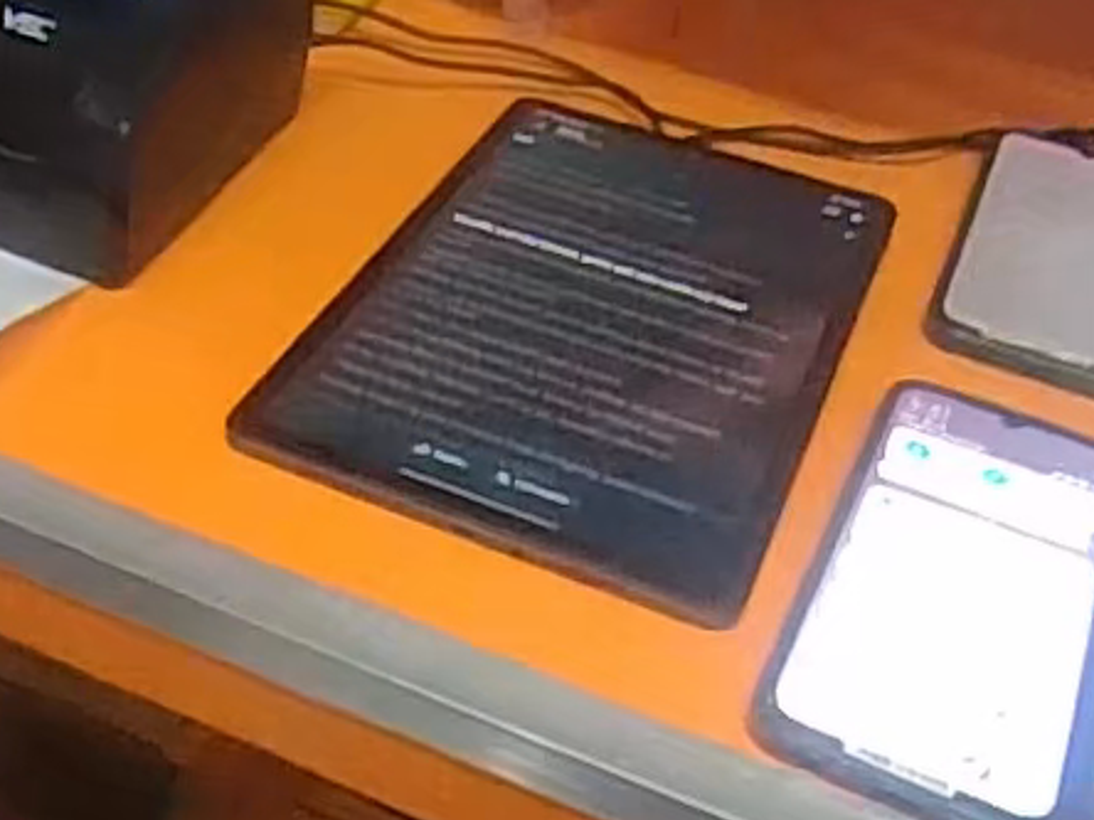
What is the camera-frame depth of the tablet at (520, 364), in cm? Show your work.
Opposite edges: (251, 389), (755, 582)
Actual size across the view ≈ 18.7 cm
Apparent size = √((755 - 251)² + (582 - 389)²) = 540 px
Focal length ≈ 1450 px
Distance from the camera = focal length × actual size / apparent size = 1450 × 18.7 / 540 = 50.2 cm
